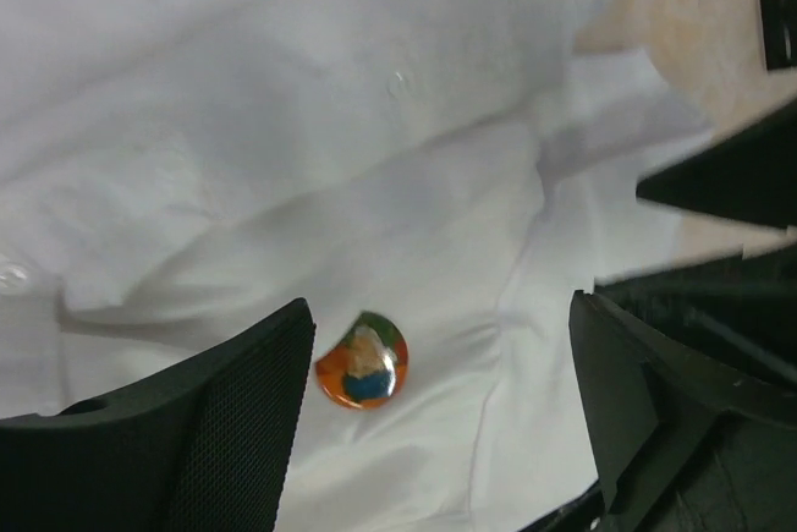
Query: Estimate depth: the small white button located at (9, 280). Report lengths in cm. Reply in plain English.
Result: Looking through the camera, the small white button located at (9, 280) is about 17.1 cm away.
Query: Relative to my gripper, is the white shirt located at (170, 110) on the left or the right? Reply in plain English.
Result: To reach the white shirt, the hand has to go left.
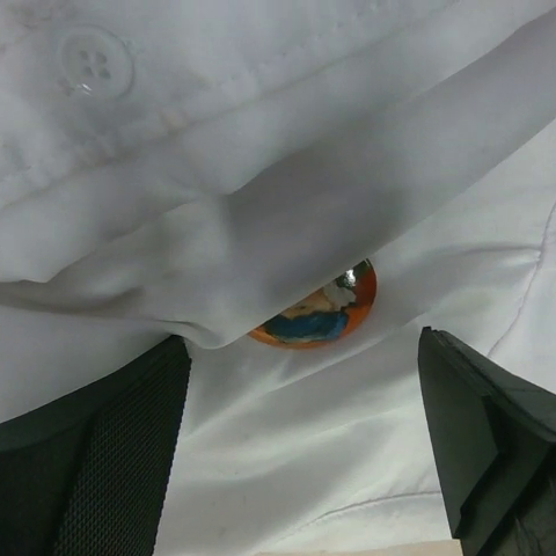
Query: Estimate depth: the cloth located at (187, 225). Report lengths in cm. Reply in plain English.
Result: Looking through the camera, the cloth is about 11.7 cm away.
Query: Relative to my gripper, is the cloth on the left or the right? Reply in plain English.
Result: To reach the cloth, the hand has to go left.
